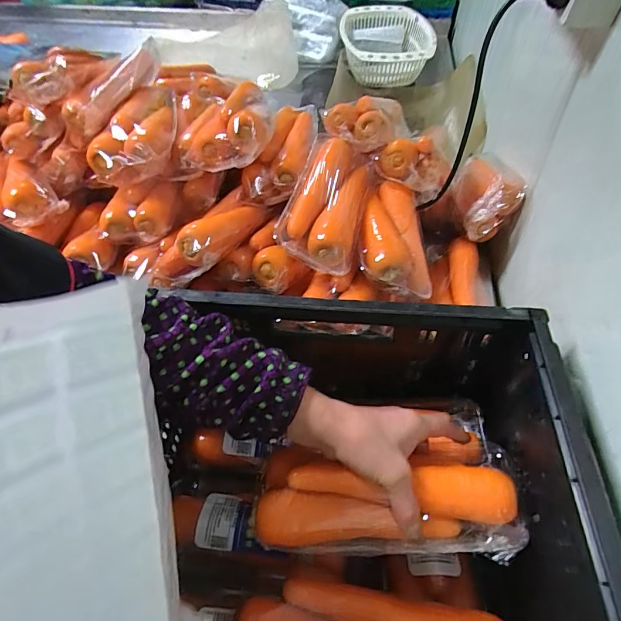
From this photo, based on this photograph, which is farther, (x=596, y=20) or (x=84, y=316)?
(x=596, y=20)

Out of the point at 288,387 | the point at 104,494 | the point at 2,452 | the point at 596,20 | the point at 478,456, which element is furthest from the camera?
the point at 596,20

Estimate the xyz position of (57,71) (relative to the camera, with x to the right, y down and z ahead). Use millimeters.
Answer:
(-302, -285, 466)

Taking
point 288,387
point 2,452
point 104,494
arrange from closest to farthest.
point 2,452 < point 104,494 < point 288,387

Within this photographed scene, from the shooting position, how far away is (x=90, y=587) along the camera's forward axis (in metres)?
0.13

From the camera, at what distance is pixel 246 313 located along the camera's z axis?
1.327 ft

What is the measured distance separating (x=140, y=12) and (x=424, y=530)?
145.9cm

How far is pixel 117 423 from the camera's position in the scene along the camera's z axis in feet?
0.43

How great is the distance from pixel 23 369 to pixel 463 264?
51.1 centimetres

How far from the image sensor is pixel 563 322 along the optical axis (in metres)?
0.42

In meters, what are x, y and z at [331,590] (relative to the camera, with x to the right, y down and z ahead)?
(0.018, 0.247, 0.354)

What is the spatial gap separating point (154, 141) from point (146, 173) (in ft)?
0.13

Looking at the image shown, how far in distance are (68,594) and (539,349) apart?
1.233 feet

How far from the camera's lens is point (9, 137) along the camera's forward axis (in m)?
0.53

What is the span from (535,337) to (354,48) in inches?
35.25

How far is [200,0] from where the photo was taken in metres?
1.99

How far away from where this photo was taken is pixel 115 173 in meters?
0.47

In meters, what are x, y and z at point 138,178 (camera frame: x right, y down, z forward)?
(-0.213, -0.163, 0.486)

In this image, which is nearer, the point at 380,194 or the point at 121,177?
the point at 121,177

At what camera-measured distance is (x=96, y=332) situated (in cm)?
12.0

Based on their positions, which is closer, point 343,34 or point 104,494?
point 104,494

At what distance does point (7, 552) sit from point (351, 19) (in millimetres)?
1306

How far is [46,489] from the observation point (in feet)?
0.37
